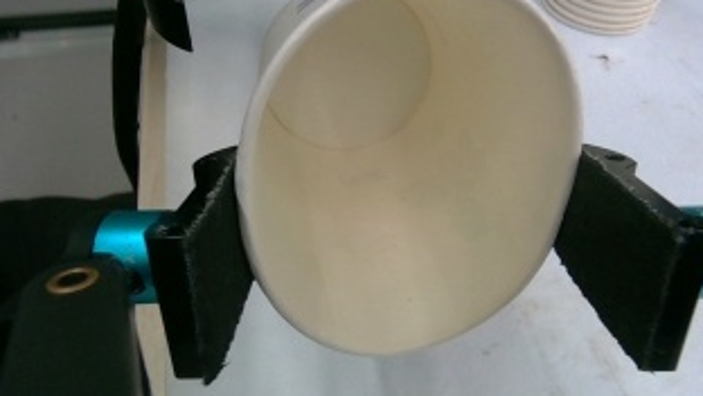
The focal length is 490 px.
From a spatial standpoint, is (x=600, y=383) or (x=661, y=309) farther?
(x=600, y=383)

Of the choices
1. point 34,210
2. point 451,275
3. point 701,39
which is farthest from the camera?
point 34,210

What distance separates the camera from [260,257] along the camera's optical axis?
0.087 meters

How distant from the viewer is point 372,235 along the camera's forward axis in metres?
0.121

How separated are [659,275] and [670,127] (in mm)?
228

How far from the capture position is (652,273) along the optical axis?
75 mm

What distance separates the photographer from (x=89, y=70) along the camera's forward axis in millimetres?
1204

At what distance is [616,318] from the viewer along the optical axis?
0.279ft

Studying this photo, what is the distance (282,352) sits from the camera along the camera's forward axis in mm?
189

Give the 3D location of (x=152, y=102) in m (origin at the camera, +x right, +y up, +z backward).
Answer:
(-0.109, 0.053, -0.273)

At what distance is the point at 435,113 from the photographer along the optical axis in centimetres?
13.5

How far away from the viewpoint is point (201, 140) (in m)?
0.256

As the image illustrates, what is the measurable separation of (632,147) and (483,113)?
0.585 feet

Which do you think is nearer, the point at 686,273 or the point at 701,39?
the point at 686,273

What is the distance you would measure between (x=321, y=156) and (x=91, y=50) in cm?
132.6

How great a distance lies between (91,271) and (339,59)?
9.0cm

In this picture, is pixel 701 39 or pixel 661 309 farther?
pixel 701 39

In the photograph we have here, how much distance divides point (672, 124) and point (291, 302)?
0.841ft

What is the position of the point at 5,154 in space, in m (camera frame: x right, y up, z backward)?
(-0.725, 0.092, -1.049)

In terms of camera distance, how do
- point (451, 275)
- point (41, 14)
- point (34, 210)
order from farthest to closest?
point (41, 14)
point (34, 210)
point (451, 275)

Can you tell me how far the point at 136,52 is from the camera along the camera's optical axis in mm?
306

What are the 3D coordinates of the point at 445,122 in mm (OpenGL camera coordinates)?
(25, 20, -131)
